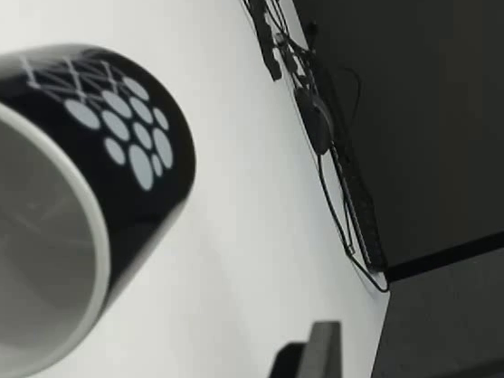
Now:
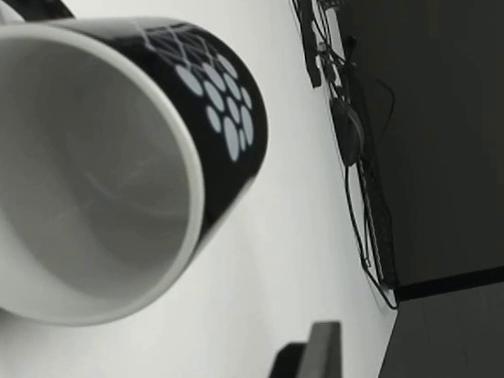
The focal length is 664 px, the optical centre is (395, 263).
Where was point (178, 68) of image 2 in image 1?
[69, 103]
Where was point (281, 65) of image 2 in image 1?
[235, 63]
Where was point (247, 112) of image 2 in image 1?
[162, 134]
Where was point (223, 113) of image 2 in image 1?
[129, 142]
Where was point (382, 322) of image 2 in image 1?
[374, 307]
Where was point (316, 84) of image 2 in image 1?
[276, 77]
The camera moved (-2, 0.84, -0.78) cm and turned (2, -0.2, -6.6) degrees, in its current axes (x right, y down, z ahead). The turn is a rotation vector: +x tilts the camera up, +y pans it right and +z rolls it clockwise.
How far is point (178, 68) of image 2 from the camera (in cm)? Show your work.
Match in image 1: (69, 103)
Lens distortion: small
Without the rotation = (69, 103) rotated by (-2, 0.2, 6.6) degrees = (94, 92)
Shift in x = 94 - 178 = -84 px
Pixels from centre = 94 - 395 = -301 px
Depth = (focal length · move right - pixels from centre · move ahead) / shift = (664 · (-2) - (-301) · (-0.78)) / (-84) = (-1328 - 234.78) / (-84) = -1562.78 / (-84) = 18.6 cm
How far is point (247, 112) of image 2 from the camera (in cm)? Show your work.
Match in image 1: (162, 134)
Lens distortion: small
Without the rotation = (162, 134) rotated by (-2, 0.2, 6.6) degrees = (181, 132)
Shift in x = 181 - 247 = -66 px
Pixels from centre = 181 - 395 = -214 px
Depth = (focal length · move right - pixels from centre · move ahead) / shift = (664 · (-2) - (-214) · (-0.78)) / (-66) = (-1328 - 166.92) / (-66) = -1494.92 / (-66) = 22.7 cm
